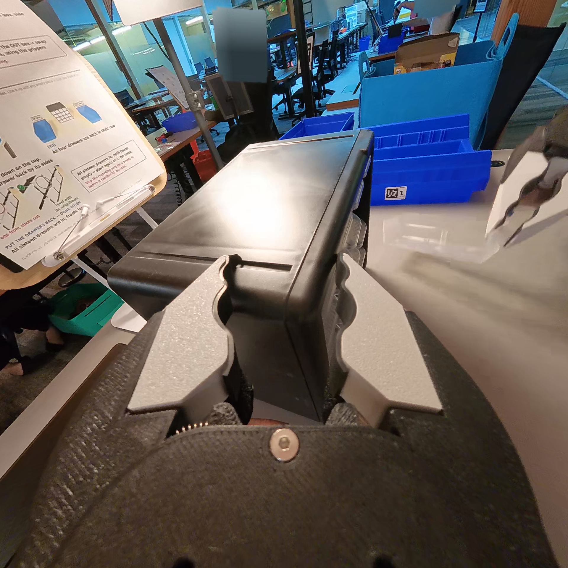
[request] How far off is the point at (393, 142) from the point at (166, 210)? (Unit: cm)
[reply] Roughly 287.2 centimeters.
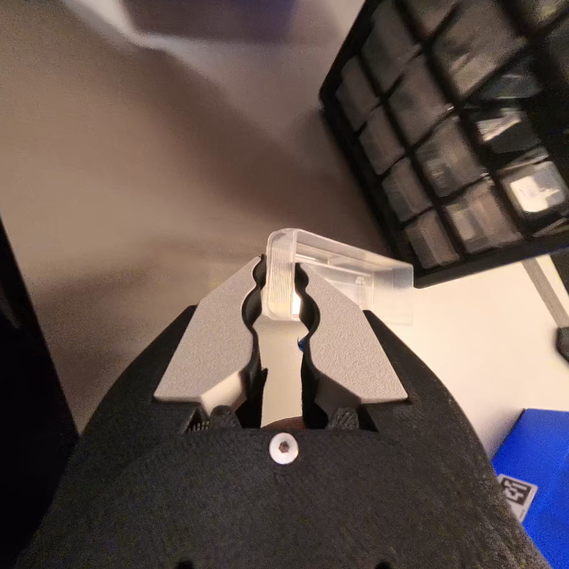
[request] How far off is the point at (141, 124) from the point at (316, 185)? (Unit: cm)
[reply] Roughly 17.4 centimeters.
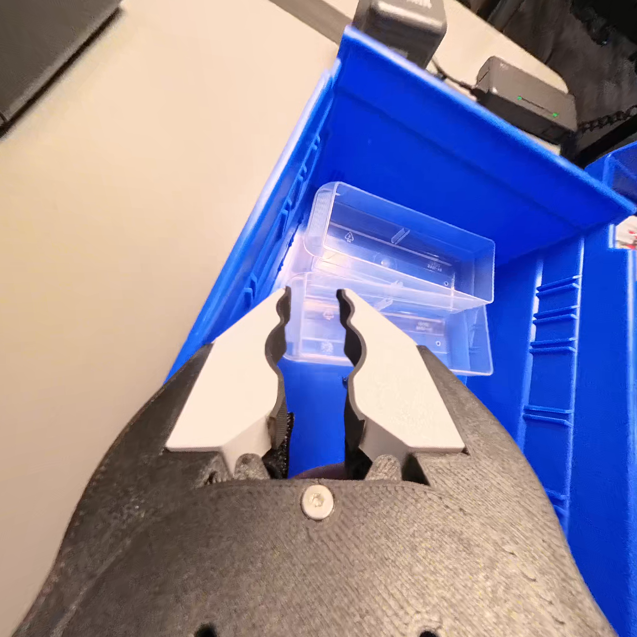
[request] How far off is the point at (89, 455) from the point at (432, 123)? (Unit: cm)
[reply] Roughly 28.9 centimeters.
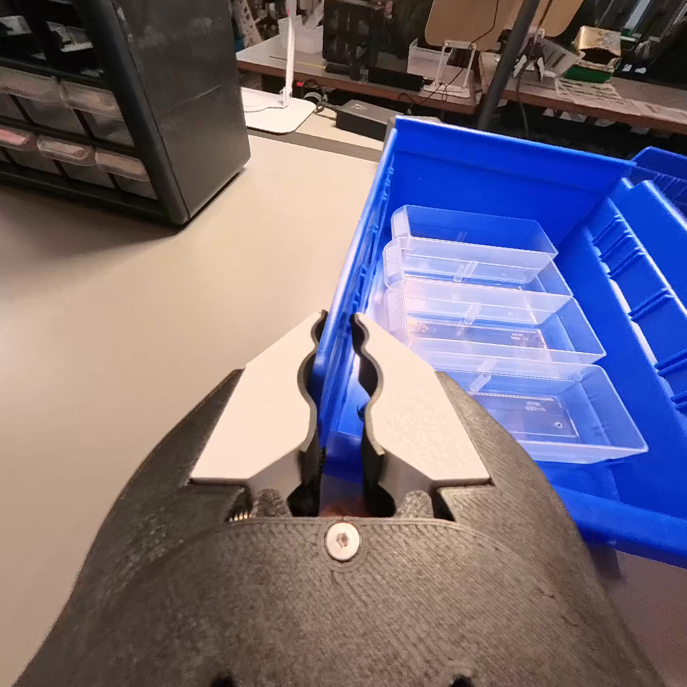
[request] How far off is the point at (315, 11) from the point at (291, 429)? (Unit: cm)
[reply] Roughly 261.9 centimeters.
